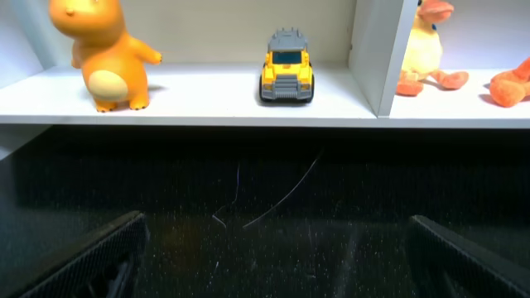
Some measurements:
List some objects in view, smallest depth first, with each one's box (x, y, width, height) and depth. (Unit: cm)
1. orange dinosaur toy: [49, 0, 113, 113]; 27.8 cm
2. orange dinosaur toy: [489, 58, 41, 50]; 28.5 cm
3. yellow toy truck: [259, 29, 56, 74]; 29.4 cm
4. yellow duck plush toy: [396, 0, 73, 96]; 33.1 cm

